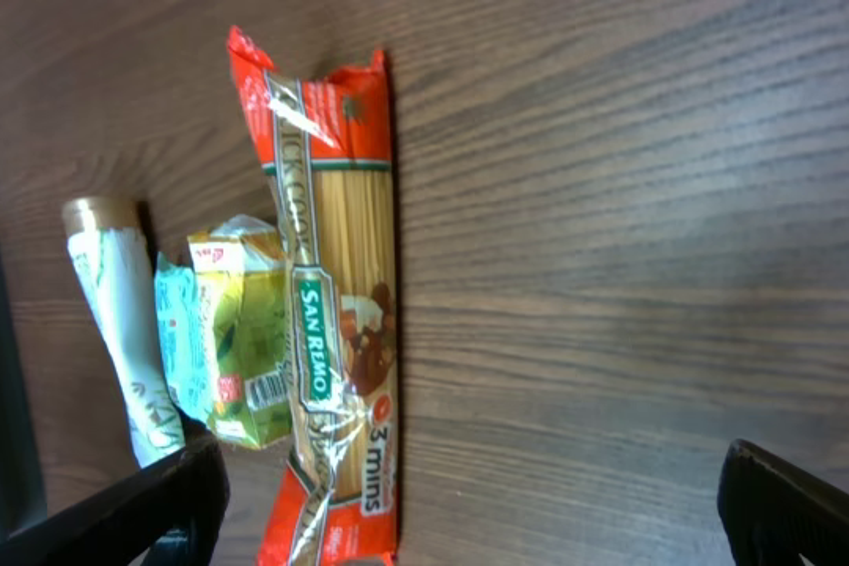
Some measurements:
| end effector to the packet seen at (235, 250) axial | 196mm |
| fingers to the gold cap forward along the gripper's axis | 281mm |
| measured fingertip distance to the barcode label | 251mm |
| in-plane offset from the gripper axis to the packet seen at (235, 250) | left by 134mm, down by 33mm |
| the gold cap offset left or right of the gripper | left by 277mm |
